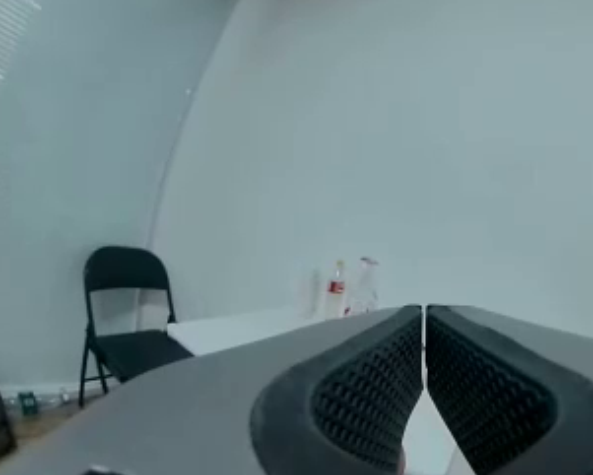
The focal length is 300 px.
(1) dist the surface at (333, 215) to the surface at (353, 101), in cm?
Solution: Roughly 54.1cm.
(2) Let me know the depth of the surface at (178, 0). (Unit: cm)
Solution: Roughly 136.3cm.
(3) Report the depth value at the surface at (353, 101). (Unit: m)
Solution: Roughly 1.279m.
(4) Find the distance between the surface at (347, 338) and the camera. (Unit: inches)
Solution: Roughly 3.8in.
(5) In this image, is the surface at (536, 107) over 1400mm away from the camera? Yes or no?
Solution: No.
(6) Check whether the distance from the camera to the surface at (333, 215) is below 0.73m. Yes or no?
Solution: No.
